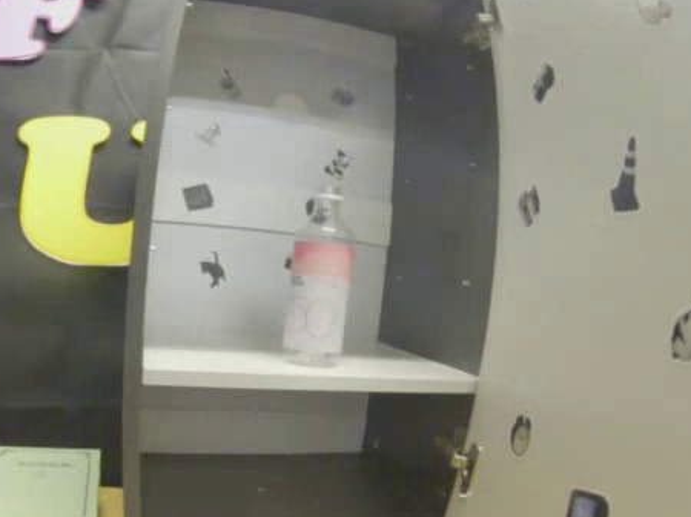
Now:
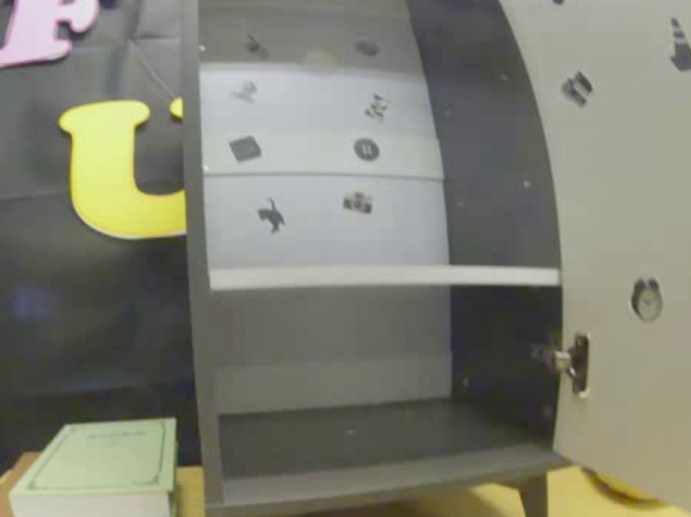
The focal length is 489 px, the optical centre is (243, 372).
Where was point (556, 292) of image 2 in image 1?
[468, 397]
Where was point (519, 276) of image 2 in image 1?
[433, 383]
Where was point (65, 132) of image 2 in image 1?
[22, 144]
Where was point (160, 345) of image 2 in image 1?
[91, 372]
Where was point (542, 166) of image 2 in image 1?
[486, 270]
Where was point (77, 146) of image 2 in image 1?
[33, 161]
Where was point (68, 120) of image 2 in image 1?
[27, 131]
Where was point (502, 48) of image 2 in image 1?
[481, 135]
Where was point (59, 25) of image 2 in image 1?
[37, 22]
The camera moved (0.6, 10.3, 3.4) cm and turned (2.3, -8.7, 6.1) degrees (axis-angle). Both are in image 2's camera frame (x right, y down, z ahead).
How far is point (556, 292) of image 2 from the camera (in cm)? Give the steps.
In image 1: (468, 397)
Lens distortion: too large to triangulate
Depth ≈ 40.1 cm
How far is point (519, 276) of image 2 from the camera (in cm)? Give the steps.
In image 1: (433, 383)
Lens distortion: too large to triangulate
Depth ≈ 38.7 cm
